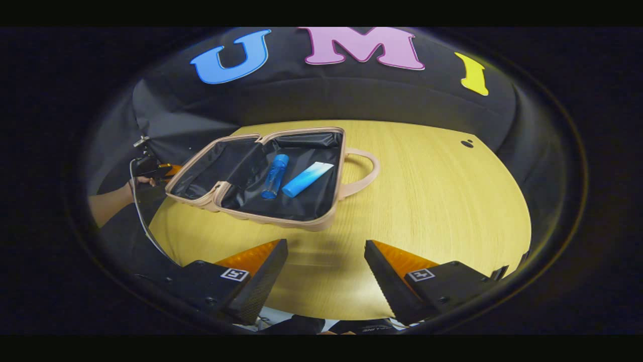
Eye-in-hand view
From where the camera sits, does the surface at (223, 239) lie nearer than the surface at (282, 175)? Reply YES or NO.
YES
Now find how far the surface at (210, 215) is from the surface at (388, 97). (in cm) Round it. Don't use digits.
Seventy centimetres
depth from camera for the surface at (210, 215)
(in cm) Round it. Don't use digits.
Thirty-one centimetres
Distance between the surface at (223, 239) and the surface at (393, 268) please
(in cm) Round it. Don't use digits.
Thirty-two centimetres
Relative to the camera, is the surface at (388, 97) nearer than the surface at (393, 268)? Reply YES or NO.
NO
